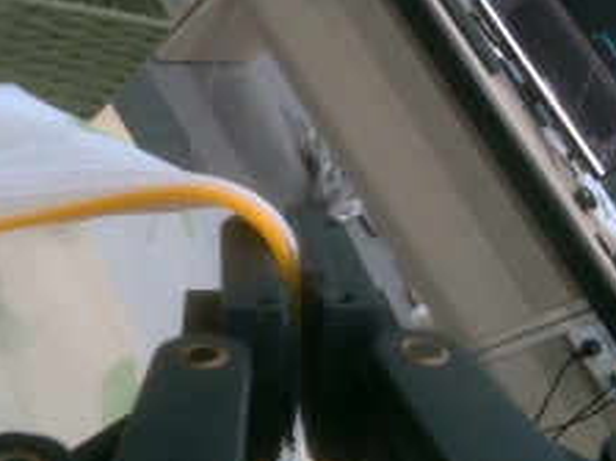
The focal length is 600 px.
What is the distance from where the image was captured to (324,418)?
0.268 feet

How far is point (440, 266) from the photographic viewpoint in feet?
5.176

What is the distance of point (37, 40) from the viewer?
1.085ft

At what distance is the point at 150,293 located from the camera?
0.430m

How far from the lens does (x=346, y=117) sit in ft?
5.250

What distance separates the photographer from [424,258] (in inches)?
62.75

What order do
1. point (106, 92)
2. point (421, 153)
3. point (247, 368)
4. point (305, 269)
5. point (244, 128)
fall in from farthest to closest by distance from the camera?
point (244, 128) → point (421, 153) → point (106, 92) → point (305, 269) → point (247, 368)

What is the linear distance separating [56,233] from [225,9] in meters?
1.489

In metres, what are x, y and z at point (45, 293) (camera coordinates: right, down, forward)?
(-0.165, 0.040, 0.359)

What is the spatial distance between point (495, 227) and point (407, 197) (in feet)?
0.728

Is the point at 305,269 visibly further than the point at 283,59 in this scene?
No

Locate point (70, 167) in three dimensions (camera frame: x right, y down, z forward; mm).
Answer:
(-46, -12, 111)

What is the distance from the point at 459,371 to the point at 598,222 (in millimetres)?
1625

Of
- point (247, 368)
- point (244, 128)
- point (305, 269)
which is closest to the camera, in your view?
point (247, 368)

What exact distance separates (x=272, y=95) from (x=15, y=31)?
2025 mm

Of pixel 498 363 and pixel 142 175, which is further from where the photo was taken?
pixel 498 363

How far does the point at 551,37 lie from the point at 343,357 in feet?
5.914

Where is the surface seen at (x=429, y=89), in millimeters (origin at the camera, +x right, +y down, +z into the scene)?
(285, -339, 1488)

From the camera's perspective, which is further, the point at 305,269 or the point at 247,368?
the point at 305,269

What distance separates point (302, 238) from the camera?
3.91 inches

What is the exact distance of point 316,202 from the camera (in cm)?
211.2

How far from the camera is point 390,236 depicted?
5.332 feet
